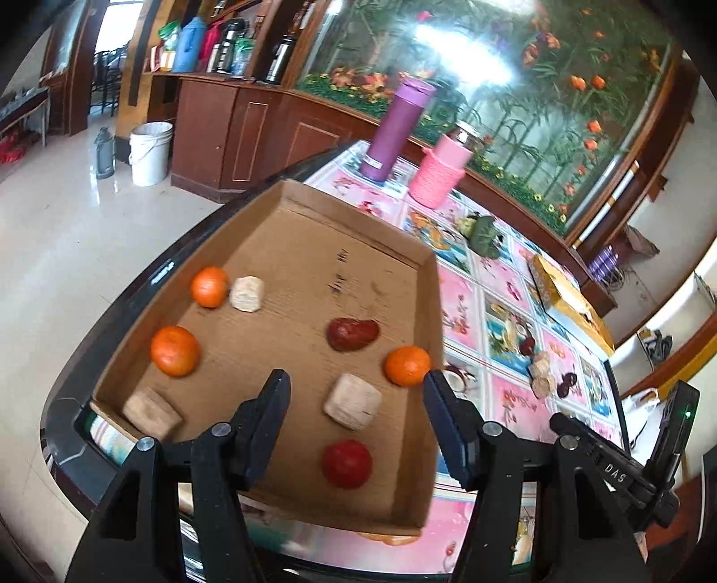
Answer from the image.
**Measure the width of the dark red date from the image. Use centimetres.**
roughly 2.7 cm

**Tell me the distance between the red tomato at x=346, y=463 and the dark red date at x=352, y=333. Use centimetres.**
roughly 9.7 cm

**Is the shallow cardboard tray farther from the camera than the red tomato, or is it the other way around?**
the shallow cardboard tray

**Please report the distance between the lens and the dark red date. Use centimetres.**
roughly 20.9 cm

